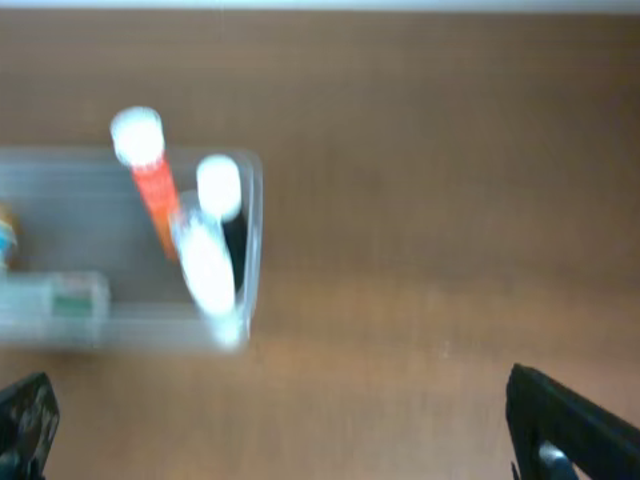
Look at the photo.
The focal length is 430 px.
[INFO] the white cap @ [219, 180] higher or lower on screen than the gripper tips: higher
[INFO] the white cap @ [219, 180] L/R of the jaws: left
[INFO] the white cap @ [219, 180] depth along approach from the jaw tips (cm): 21.4
